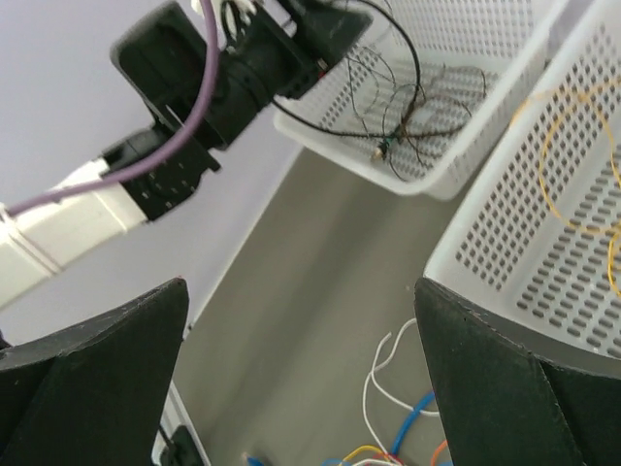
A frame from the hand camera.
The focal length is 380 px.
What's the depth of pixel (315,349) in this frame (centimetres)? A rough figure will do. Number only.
52
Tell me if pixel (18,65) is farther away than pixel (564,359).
Yes
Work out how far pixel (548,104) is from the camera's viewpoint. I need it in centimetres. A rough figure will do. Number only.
34
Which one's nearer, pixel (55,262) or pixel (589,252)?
pixel (55,262)
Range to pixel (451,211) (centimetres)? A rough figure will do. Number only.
46
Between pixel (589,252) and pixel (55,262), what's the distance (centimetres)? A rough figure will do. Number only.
46
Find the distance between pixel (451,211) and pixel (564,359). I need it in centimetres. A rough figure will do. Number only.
41
